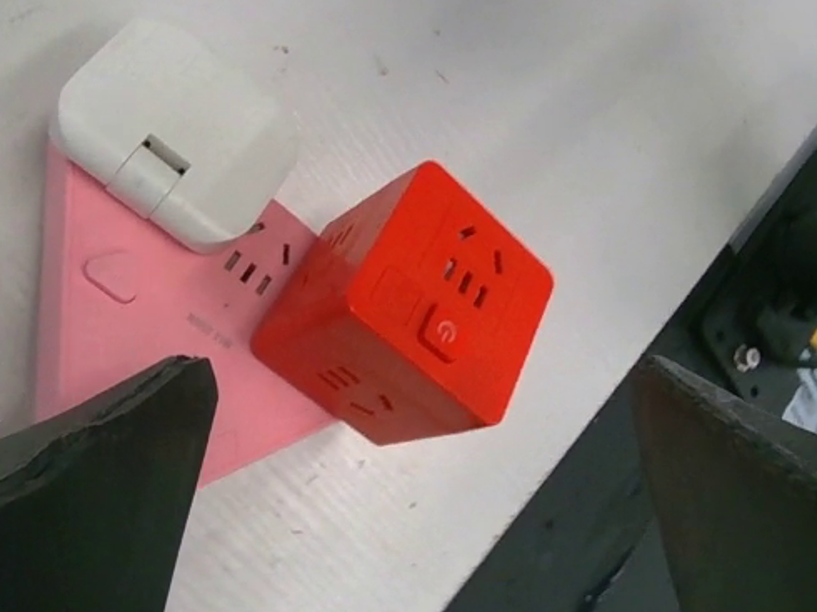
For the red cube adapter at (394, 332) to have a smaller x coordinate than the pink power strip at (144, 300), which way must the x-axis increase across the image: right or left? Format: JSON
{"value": "left"}
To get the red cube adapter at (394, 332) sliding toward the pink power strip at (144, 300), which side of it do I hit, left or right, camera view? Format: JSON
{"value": "right"}
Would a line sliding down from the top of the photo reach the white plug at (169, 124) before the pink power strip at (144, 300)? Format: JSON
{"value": "yes"}
